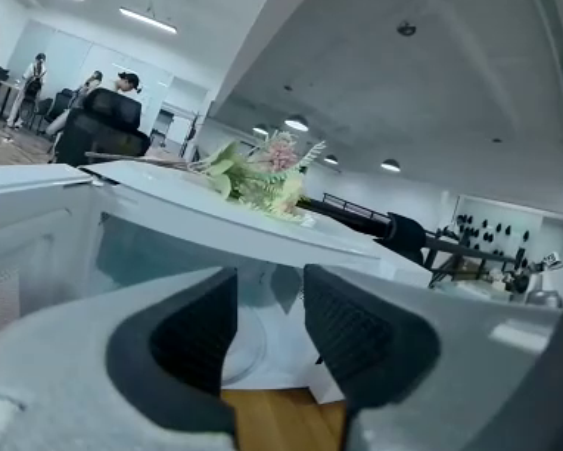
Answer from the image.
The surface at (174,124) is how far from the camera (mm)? Roughly 3699 millimetres.
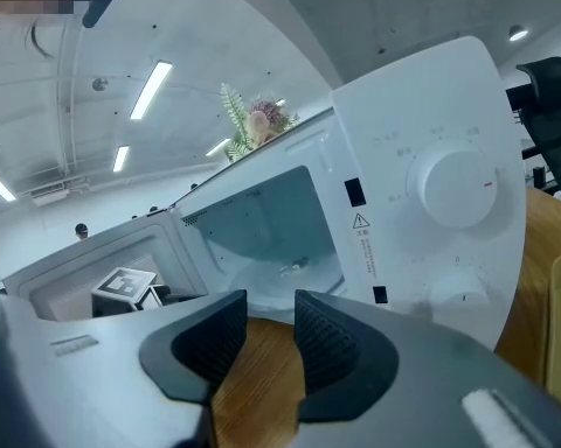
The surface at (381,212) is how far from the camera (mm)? Roughly 105 millimetres.
